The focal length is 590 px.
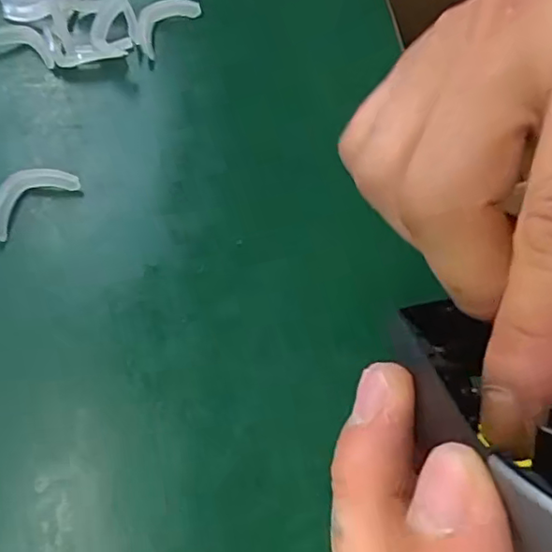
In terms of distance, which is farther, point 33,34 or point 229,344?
point 33,34

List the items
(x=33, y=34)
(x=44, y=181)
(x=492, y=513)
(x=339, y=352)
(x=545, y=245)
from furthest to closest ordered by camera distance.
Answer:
(x=33, y=34) > (x=44, y=181) > (x=339, y=352) > (x=545, y=245) > (x=492, y=513)

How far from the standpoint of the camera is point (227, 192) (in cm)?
29.7

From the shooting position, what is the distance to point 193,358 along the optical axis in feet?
0.831

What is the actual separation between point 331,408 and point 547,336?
125mm

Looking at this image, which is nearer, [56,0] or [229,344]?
[229,344]

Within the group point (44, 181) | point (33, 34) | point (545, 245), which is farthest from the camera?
point (33, 34)

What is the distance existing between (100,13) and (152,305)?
18.4 cm

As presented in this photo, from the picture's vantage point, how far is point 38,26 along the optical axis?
1.072 ft

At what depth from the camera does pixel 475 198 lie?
13.9 centimetres

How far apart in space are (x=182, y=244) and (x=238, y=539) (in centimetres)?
13.1

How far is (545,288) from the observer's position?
0.128 meters

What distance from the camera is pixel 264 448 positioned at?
23.6cm

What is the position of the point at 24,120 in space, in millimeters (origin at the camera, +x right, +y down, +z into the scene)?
(-129, -80, 304)

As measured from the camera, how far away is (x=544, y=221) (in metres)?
0.129

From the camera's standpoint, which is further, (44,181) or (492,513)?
(44,181)

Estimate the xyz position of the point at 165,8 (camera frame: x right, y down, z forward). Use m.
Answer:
(-0.062, -0.150, 0.339)

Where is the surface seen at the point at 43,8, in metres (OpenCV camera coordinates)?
(-0.128, -0.146, 0.329)

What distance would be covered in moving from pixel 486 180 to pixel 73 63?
0.840 feet

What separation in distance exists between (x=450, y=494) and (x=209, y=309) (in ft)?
0.603

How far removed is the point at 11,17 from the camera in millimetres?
332

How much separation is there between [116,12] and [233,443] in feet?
0.809

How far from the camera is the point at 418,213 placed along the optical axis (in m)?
0.143
